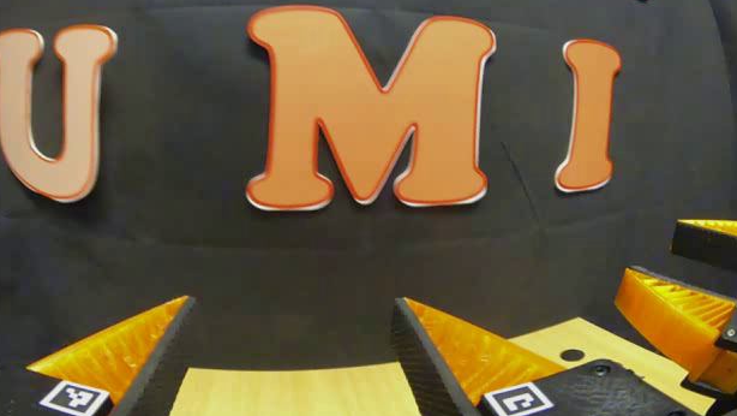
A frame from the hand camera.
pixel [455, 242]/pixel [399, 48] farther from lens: Pixel [455, 242].
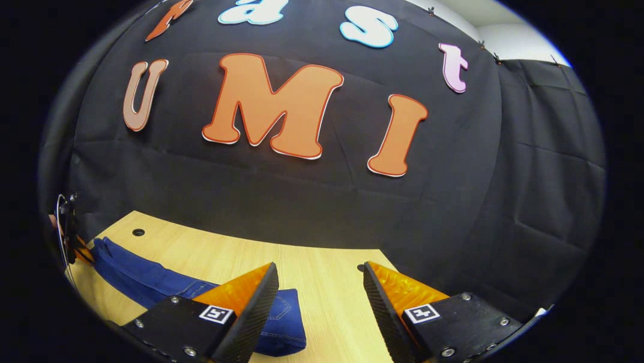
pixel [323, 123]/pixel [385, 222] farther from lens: Pixel [385, 222].
